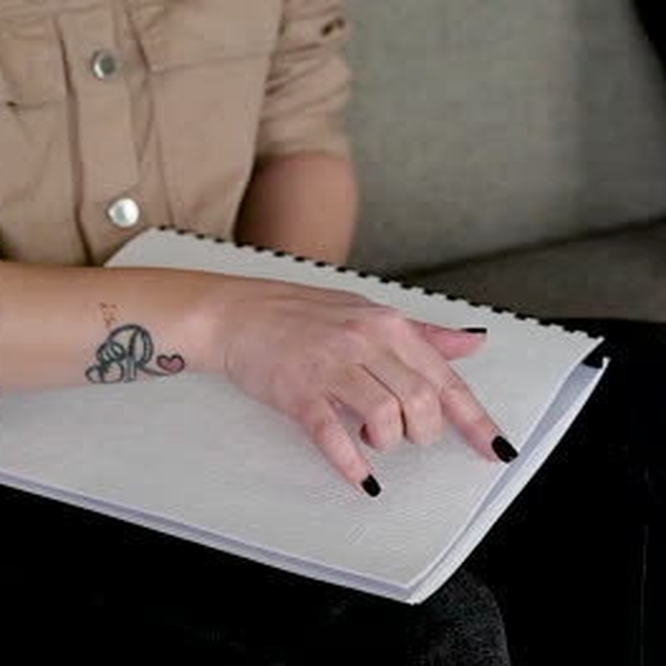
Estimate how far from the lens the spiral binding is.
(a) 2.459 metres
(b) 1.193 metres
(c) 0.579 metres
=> (b)
